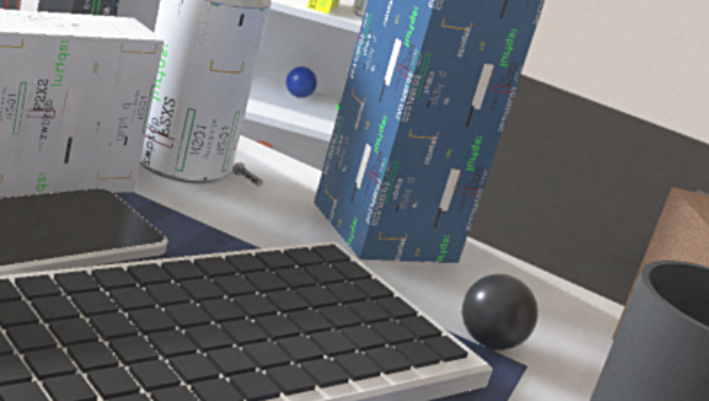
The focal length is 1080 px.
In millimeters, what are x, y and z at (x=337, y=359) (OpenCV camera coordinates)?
(-8, 72, 491)

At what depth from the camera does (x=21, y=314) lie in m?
0.455

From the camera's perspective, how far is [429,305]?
23.82 inches

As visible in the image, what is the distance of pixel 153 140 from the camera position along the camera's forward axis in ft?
2.168

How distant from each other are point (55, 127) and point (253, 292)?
15.3cm

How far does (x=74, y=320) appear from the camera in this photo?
1.517 feet

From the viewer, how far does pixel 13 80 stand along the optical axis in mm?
557

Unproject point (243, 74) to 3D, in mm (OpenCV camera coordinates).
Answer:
(-68, -77, 653)

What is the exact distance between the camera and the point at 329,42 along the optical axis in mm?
1950

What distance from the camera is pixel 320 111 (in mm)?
1886

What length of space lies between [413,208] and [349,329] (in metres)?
0.133

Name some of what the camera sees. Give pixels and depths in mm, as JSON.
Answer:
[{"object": "phone", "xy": [9, 236], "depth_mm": 532}, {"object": "box", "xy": [0, 102], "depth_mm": 558}, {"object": "can", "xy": [204, 73], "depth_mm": 639}]

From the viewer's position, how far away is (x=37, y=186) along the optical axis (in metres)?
0.595
